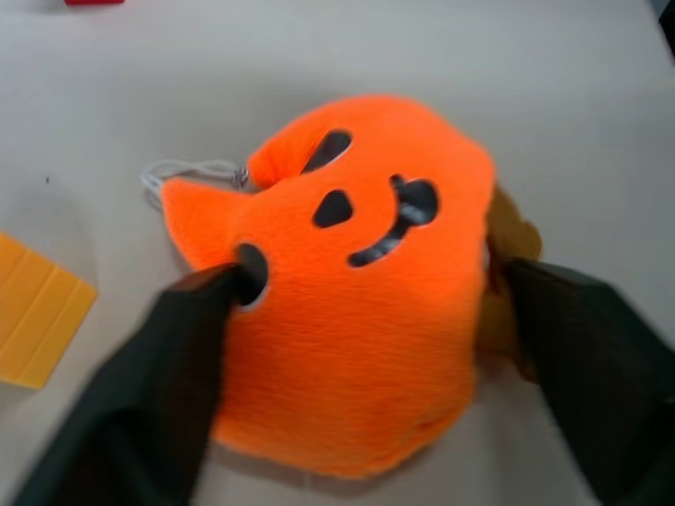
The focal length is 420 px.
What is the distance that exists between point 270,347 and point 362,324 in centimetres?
2.0

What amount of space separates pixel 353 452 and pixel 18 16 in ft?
0.899

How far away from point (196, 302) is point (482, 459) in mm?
72

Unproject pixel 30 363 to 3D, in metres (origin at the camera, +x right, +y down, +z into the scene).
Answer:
(-0.084, 0.030, 0.112)

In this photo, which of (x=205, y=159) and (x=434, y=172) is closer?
(x=434, y=172)

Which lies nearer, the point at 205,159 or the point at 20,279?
the point at 20,279

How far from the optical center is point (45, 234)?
14.6 cm

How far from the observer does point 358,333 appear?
0.082 metres

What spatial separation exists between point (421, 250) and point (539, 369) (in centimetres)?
3.7

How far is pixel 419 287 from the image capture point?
0.083 m

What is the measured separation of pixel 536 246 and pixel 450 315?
1.69 inches

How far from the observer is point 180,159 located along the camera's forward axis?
154 millimetres

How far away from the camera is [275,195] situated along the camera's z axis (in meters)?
0.099

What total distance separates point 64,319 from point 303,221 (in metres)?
0.081

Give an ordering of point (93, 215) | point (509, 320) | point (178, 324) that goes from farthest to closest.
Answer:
point (93, 215) > point (509, 320) > point (178, 324)

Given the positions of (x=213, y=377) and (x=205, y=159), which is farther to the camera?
(x=205, y=159)

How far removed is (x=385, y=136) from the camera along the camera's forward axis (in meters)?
0.101

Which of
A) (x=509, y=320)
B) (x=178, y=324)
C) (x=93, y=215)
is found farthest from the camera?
(x=93, y=215)

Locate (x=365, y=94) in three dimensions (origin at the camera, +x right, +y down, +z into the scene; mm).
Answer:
(11, -62, 161)

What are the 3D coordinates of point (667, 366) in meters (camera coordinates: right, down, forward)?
(0.049, 0.017, 0.061)

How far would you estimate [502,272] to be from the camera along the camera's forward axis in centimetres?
10.5

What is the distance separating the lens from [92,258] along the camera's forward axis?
0.454 ft

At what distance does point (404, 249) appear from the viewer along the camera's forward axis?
0.282 feet
